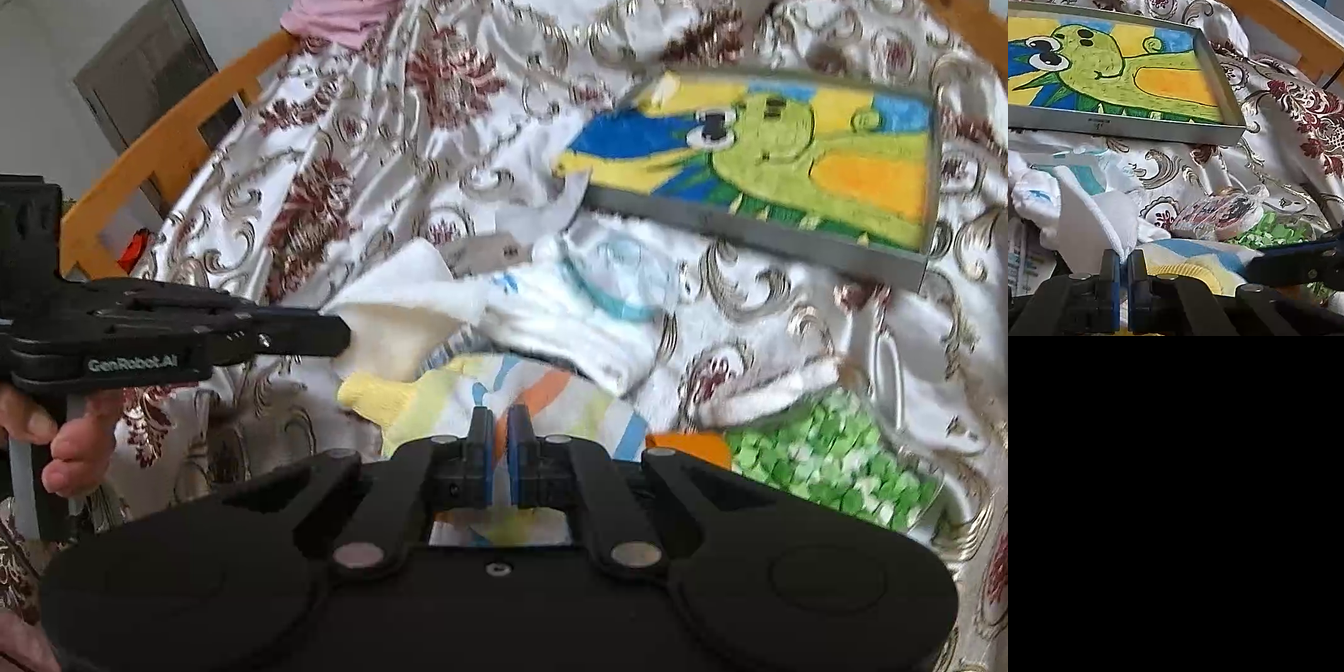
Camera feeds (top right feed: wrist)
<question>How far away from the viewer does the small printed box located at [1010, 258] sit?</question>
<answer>It's about 9.6 inches away.</answer>
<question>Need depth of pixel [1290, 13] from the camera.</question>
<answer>The camera is 23.4 inches from pixel [1290, 13].</answer>
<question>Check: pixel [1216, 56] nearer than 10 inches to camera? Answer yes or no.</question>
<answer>No.</answer>
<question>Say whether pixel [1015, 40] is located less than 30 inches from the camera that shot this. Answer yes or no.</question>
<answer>Yes.</answer>
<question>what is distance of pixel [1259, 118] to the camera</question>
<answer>Approximately 20.4 inches.</answer>
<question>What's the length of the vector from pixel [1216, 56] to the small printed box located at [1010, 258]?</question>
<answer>Looks like 15.9 inches.</answer>
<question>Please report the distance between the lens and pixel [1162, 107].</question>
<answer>I'd estimate 18.5 inches.</answer>
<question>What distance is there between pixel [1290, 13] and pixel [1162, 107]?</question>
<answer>Around 12.1 inches, point to point.</answer>
